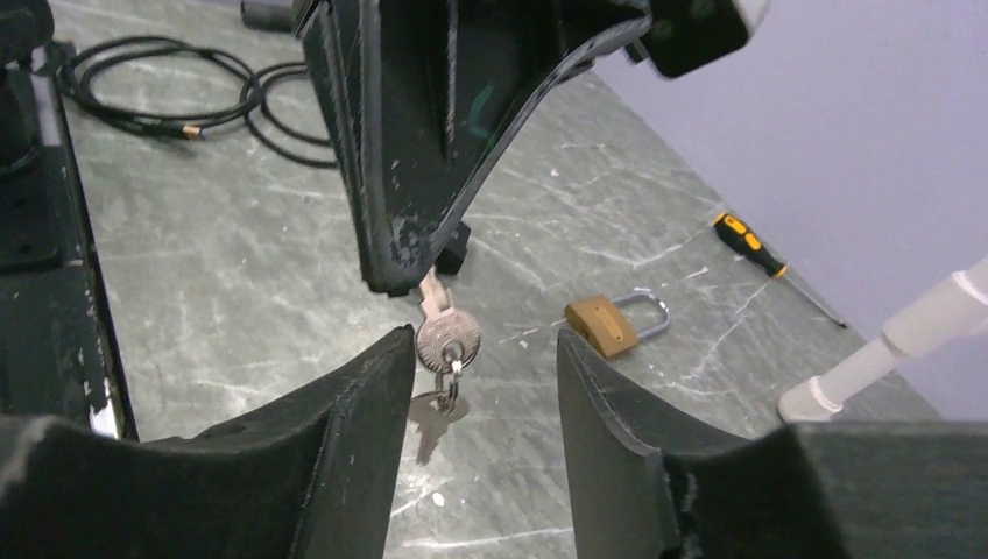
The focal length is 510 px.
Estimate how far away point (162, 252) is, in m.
0.341
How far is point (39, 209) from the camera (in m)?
0.319
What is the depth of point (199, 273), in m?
0.342
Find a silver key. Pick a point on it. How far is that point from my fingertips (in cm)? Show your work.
Where the fingertips would meet: pixel (483, 340), depth ≈ 14.9 cm
Silver key: pixel (449, 335), depth ≈ 13.8 cm
Forward = object depth − fingertip depth = 13.8 − 14.9 = -1.1 cm
Right of the fingertips ≈ -0.9 cm
Down from the fingertips ≈ -0.3 cm
Total distance = √(forward² + right² + down²) = √((-1.1)² + (-0.9)² + (-0.3)²) = 1.5 cm
